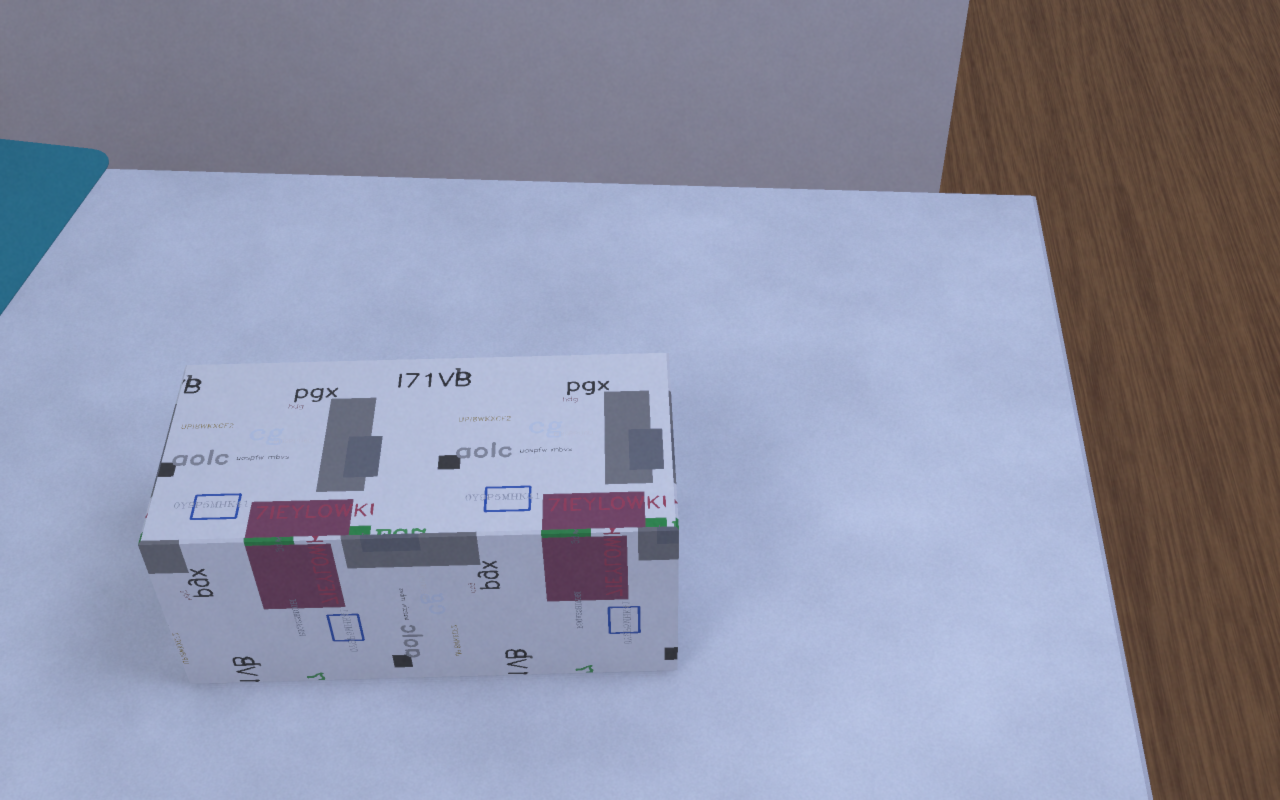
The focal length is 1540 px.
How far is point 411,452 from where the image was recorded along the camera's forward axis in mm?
429

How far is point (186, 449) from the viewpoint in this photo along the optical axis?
43.1 centimetres

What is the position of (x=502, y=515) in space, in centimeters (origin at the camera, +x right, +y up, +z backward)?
(-3.7, -3.1, -41.2)

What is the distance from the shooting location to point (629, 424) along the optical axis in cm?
43.6

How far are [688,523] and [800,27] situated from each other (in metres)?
0.482

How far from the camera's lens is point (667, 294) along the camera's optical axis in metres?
0.575

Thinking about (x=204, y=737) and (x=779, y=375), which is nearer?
(x=204, y=737)

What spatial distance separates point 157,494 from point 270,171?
0.610m

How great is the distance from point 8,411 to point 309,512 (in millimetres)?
180

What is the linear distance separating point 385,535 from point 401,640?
1.81 inches

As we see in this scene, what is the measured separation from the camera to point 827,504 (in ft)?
1.641

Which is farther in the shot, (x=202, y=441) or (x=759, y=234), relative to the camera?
(x=759, y=234)

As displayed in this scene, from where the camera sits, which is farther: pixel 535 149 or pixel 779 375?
pixel 535 149

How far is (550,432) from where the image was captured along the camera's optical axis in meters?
0.434

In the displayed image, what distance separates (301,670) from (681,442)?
0.487ft

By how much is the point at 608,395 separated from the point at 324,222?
21.2 centimetres

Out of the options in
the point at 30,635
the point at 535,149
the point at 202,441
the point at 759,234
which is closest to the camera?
the point at 202,441

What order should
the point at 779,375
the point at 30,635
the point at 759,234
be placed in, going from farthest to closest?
the point at 759,234 → the point at 779,375 → the point at 30,635

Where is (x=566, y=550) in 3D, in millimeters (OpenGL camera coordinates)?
(-20, -41, -414)

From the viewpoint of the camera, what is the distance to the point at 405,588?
0.423 meters

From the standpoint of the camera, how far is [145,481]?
51.1 cm

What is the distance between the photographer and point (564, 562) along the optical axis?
41.7 cm

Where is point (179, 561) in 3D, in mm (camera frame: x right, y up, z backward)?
(-124, -43, -413)
